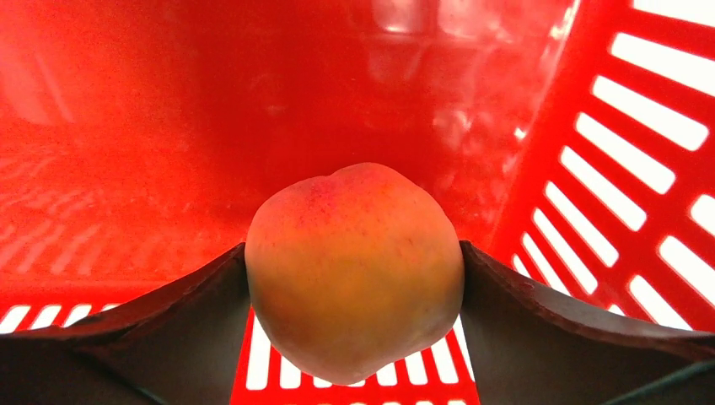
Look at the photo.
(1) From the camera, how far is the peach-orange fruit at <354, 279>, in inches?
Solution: 4.1 inches
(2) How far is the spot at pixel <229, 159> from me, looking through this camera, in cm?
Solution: 15.1 centimetres
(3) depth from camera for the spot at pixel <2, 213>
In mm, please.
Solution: 159 millimetres
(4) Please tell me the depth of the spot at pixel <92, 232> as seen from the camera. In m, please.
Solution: 0.168 metres
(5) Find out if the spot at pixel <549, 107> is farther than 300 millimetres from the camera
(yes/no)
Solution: No
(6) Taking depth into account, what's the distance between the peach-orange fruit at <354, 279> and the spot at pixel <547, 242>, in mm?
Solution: 95 millimetres
